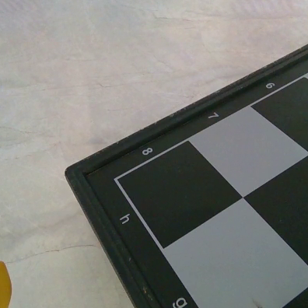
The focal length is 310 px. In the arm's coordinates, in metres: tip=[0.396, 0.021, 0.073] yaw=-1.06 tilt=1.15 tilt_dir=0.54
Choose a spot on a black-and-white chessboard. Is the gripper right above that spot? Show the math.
Black-and-white chessboard: pixel (268, 183)
Going straight down, the gripper lands at: (164, 295)
Gap right in the image ≈ 0.046 m
Gap up in the image ≈ 0.044 m
Image right, in the arm's axes = (cos(yaw), sin(yaw)) = (cos(-1.06), sin(-1.06)) = (0.489, -0.872)
Image up, in the arm's axes = (-sin(yaw), cos(yaw)) = (0.872, 0.489)
Move = gap right · image right + gap up · image up = 0.046 · (0.489, -0.872) + 0.044 · (0.872, 0.489) = (0.061, -0.019) m
Target = tip + move = (0.396, 0.021) + (0.061, -0.019) = (0.457, 0.002) m
Length of the move = √(0.061² + (-0.019)²) = 0.064 m
Lined up (within 0.02 m)? 0.064 ≥ 0.02, so no
